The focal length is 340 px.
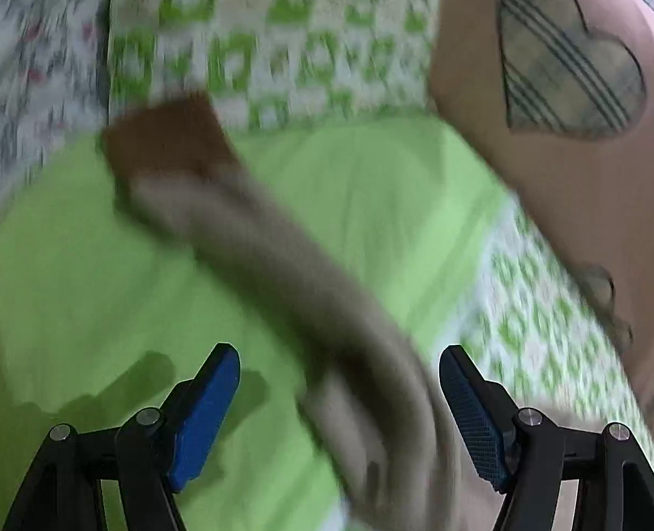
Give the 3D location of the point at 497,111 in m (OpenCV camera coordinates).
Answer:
(0.230, -0.208, 0.381)

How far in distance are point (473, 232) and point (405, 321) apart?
0.161 meters

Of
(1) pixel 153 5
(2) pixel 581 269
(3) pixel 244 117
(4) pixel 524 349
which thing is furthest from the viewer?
(2) pixel 581 269

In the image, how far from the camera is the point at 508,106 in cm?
36.8

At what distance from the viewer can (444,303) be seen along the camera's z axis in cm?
29.3

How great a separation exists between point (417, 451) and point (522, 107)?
0.421 meters

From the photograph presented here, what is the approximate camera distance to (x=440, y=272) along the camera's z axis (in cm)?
30.9

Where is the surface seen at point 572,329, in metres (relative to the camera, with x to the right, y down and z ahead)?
(0.339, 0.090, 0.371)

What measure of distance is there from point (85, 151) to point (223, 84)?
11.5 cm

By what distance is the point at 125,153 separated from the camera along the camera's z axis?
0.192 meters

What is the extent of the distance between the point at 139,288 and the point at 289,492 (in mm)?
146

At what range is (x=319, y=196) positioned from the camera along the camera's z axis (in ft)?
0.936

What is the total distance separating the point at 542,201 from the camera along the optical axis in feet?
1.271

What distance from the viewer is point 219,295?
205mm

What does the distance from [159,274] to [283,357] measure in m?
0.093

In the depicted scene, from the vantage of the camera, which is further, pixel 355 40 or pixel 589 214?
pixel 589 214

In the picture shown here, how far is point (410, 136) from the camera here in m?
0.378

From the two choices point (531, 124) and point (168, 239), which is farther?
point (531, 124)

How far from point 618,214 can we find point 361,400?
1.323 ft

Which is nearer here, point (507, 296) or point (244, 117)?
point (244, 117)

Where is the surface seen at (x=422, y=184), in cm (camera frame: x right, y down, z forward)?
(10.5, -9.0, 35.6)

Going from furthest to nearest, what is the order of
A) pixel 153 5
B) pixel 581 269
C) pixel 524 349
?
1. pixel 581 269
2. pixel 524 349
3. pixel 153 5

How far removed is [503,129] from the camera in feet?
1.269
